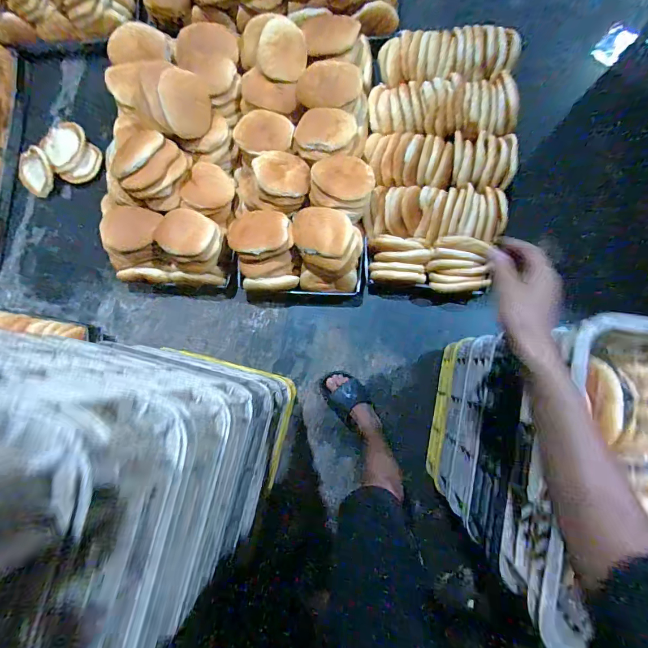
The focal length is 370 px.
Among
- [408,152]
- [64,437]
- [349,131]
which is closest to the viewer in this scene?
[64,437]

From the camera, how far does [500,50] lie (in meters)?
1.081

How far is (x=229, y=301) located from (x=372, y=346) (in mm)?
468

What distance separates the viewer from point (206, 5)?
3.751ft

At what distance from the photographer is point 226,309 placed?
1160 mm

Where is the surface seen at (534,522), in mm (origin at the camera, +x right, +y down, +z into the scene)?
(284, 268, 500)

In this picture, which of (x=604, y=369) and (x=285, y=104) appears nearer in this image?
(x=604, y=369)

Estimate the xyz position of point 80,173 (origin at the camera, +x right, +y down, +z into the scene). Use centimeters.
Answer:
(-81.0, -49.9, 123.1)

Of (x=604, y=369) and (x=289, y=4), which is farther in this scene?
(x=289, y=4)

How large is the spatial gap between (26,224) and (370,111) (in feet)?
3.884

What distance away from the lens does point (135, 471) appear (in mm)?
291

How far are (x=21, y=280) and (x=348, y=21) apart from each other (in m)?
1.314

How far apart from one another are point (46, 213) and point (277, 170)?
86.1 centimetres

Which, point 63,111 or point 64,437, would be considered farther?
point 63,111

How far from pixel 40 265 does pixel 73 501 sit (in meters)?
1.352

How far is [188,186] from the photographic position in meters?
1.020

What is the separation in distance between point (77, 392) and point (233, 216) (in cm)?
87.0

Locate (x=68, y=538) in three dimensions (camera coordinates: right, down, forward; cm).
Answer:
(-14.6, 12.2, 21.1)

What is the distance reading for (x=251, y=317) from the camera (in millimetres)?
1161

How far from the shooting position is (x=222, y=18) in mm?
1153

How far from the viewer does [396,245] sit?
108.5 cm

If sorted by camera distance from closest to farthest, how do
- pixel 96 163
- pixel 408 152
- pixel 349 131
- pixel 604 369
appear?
pixel 604 369, pixel 349 131, pixel 408 152, pixel 96 163

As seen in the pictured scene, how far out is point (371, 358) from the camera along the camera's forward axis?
1128 mm
